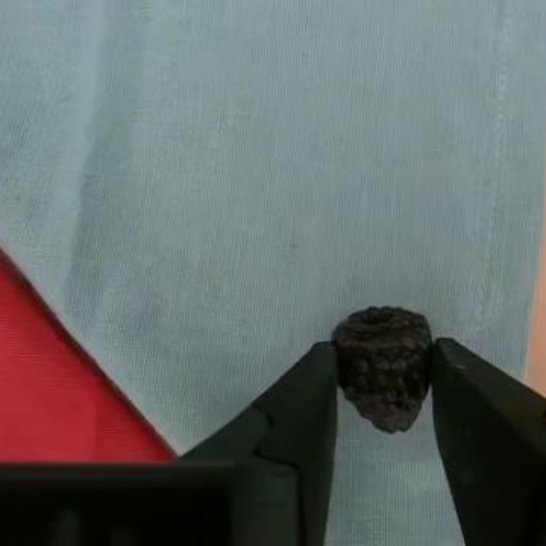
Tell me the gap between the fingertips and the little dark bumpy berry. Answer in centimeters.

1.3 cm

